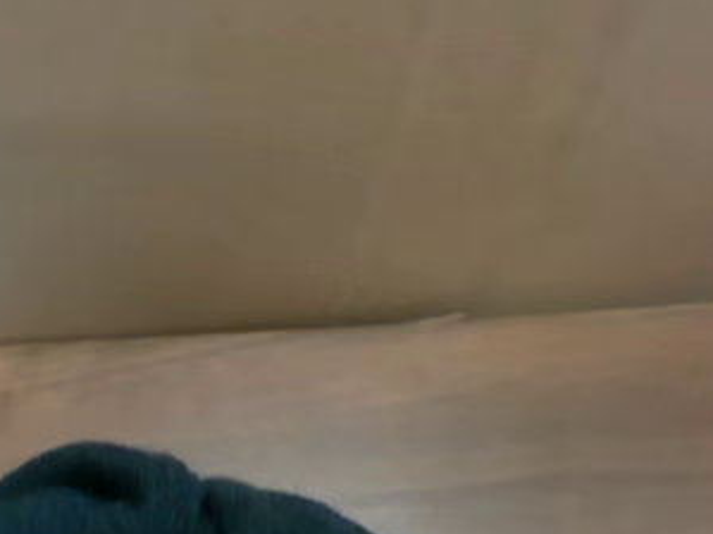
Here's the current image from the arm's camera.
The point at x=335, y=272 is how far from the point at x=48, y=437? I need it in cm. 27.6
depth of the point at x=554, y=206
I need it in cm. 67.2
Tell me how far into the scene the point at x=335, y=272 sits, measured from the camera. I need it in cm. 66.9
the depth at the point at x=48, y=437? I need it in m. 0.596
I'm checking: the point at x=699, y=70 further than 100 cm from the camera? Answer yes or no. no
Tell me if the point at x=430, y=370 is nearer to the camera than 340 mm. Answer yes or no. no
